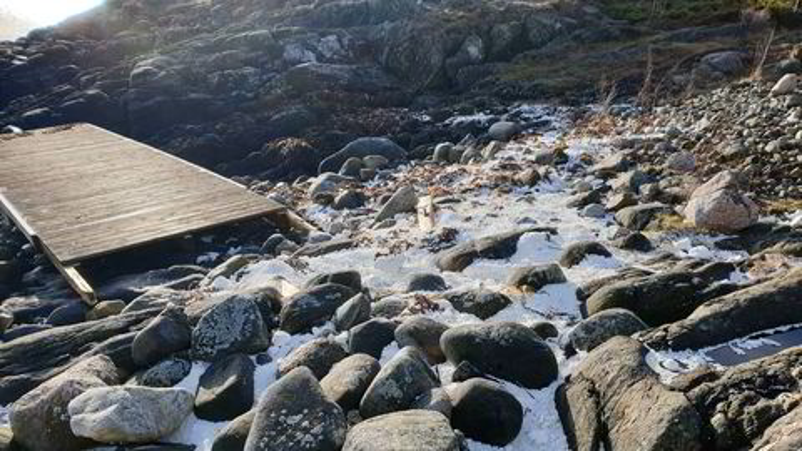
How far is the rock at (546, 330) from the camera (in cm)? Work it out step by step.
Opposite edges: (530, 326), (558, 335)
True span ≈ 23.1 cm
Span in the image = √((558 - 530)² + (335 - 326)²) = 29 px
Focal length ≈ 640 px
Distance = focal length × true span / span in the image = 640 × 23.1 / 29 = 509.8 cm
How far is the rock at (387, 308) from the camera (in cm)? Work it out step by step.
Opposite edges: (372, 305), (408, 305)
True span ≈ 32.6 cm
Span in the image = 408 - 372 = 36 px
Distance = focal length × true span / span in the image = 640 × 32.6 / 36 = 579.6 cm
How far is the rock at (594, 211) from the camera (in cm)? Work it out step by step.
Opposite edges: (580, 210), (605, 212)
True span ≈ 33.1 cm
Span in the image = √((605 - 580)² + (212 - 210)²) = 25 px
Distance = focal length × true span / span in the image = 640 × 33.1 / 25 = 847.4 cm
